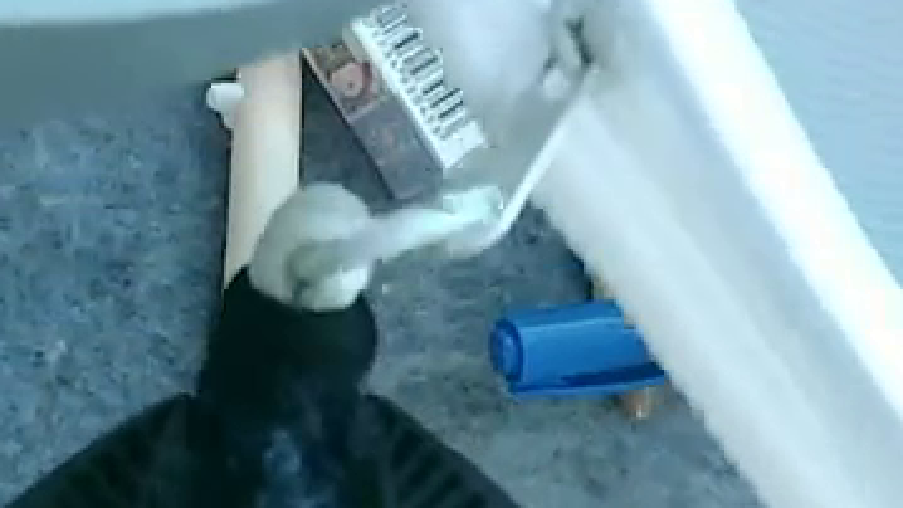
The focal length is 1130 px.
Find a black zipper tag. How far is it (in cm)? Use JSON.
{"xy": [282, 388], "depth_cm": 11.7}
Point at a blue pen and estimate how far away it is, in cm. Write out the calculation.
Pixel: (577, 350)
Opposite edges: (571, 304), (581, 394)
Size in the image = √((581 - 571)² + (394 - 304)²) = 91 px
Physical size ≈ 1.5 cm
Depth = focal length × physical size / size in the image = 1130 × 1.5 / 91 = 18.6 cm
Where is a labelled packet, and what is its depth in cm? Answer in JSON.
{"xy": [401, 86], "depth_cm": 19.0}
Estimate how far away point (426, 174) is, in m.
0.195
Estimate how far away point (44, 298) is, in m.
0.188
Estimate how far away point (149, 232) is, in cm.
19.4
